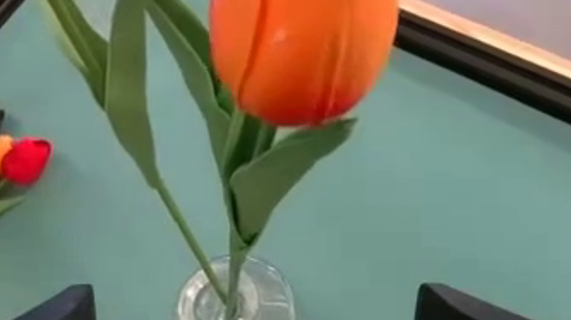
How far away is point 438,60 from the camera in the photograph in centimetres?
43.8

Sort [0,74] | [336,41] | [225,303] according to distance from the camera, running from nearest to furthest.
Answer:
1. [336,41]
2. [225,303]
3. [0,74]

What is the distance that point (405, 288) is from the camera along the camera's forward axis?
366 millimetres

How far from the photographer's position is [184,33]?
0.550ft

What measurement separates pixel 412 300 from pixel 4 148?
363 mm

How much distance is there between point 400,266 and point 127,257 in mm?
204

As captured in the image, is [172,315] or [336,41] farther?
[172,315]

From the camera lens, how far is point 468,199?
38.5cm

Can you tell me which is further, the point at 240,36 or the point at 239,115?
the point at 239,115

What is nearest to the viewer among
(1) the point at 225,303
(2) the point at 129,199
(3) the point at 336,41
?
(3) the point at 336,41

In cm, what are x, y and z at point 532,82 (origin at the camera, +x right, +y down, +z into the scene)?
(16.3, -5.0, 40.3)

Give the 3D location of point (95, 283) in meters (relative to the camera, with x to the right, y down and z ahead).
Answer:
(-0.150, 0.097, 0.417)

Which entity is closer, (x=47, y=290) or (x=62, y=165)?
(x=47, y=290)

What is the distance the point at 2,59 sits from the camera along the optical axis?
0.56 metres

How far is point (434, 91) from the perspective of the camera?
0.43 m

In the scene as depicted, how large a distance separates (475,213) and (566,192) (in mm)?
55

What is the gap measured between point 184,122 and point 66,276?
6.32 inches

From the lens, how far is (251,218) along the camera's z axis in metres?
0.17

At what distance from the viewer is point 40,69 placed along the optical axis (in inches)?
21.36

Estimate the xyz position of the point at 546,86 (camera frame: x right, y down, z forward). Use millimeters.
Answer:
(171, -48, 402)

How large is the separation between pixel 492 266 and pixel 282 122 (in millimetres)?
294

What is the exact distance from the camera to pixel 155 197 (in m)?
0.44

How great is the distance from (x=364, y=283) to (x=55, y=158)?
0.966ft
